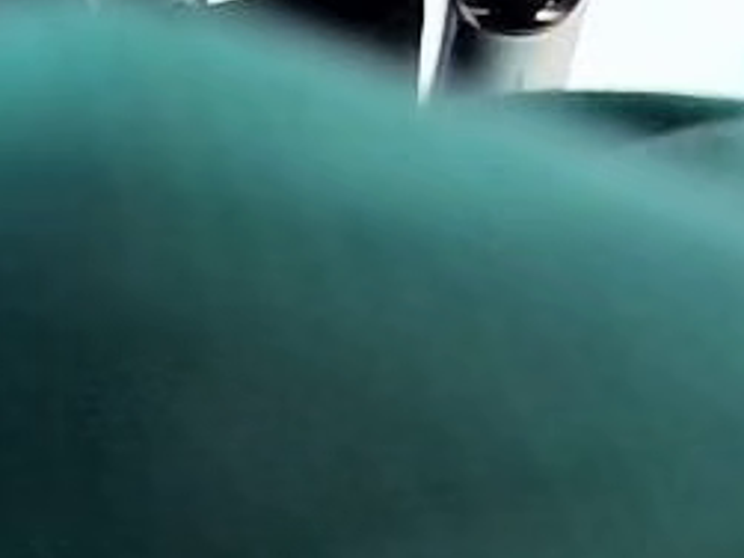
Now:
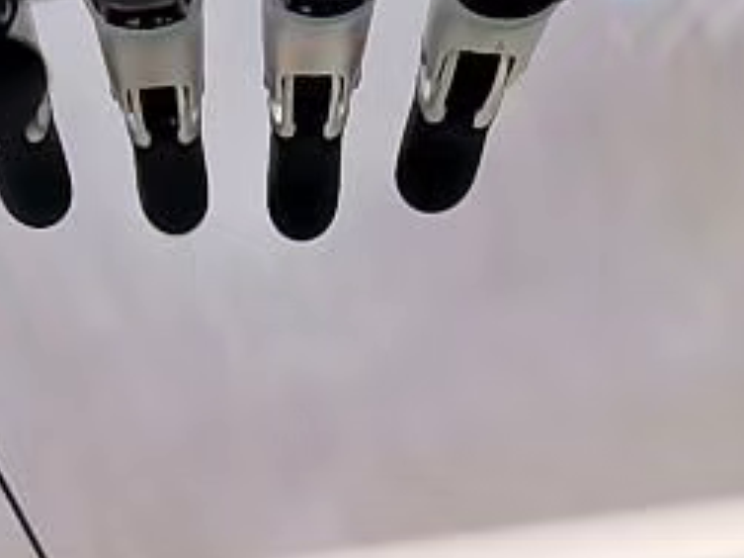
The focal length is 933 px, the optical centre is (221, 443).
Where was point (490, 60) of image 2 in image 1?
moved
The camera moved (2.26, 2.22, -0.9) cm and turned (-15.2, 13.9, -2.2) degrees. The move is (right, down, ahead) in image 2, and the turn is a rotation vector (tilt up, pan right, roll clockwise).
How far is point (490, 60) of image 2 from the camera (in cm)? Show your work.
Same point in image 1: it moved, so can't triangulate
Estimated depth ≈ 14.5 cm
